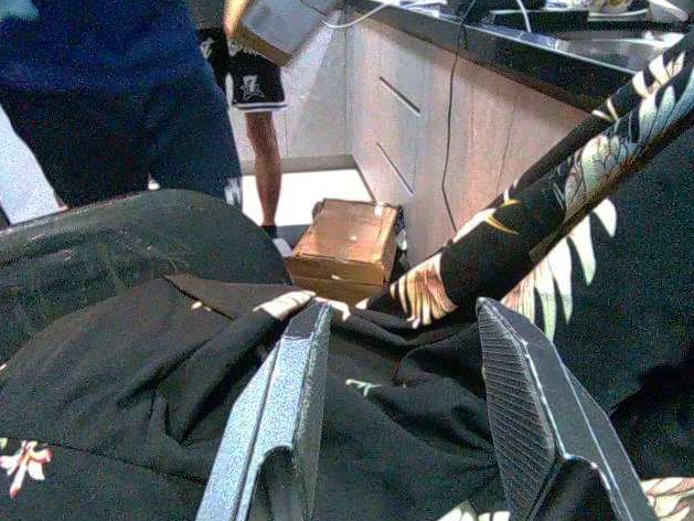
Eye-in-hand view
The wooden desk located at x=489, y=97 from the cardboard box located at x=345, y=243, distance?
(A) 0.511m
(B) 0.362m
(A)
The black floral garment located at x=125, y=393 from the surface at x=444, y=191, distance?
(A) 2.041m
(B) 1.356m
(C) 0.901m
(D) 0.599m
(C)
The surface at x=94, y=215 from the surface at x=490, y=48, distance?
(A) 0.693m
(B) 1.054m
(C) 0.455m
(A)
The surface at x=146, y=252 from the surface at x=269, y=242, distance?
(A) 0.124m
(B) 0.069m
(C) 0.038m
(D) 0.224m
(A)
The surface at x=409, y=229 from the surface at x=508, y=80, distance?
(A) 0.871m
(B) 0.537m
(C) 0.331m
(B)
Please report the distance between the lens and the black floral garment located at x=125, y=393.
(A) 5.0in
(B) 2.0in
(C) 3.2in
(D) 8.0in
(D)
